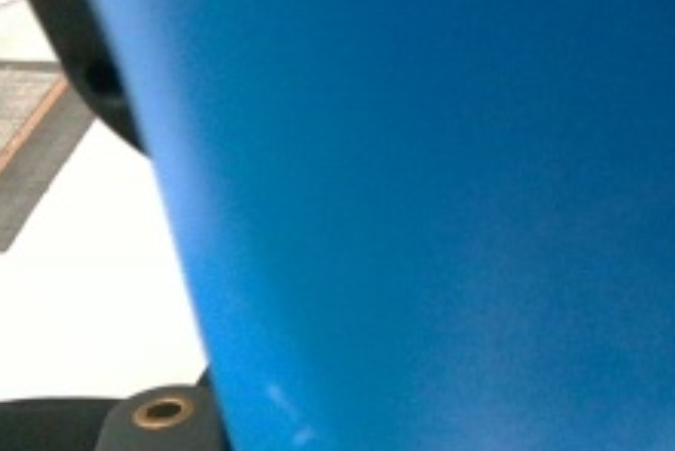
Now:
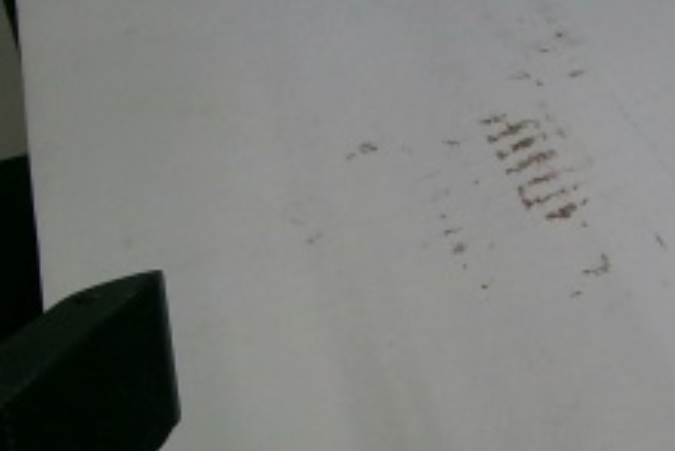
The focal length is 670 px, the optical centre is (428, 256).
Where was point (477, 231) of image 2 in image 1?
out of view
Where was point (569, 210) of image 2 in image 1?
out of view
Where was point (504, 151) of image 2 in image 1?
out of view
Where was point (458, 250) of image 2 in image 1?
out of view
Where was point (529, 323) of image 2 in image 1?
out of view
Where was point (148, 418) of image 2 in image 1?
on the gripper
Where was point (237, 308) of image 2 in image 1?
out of view
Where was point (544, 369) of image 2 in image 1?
out of view
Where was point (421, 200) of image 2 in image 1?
out of view
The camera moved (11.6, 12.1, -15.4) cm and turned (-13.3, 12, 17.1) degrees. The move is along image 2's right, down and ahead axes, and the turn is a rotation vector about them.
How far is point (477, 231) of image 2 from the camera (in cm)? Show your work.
Same point in image 1: out of view, so can't triangulate
Depth ≈ 31.8 cm
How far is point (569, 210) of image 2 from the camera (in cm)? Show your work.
Same point in image 1: out of view, so can't triangulate
Depth ≈ 32.4 cm
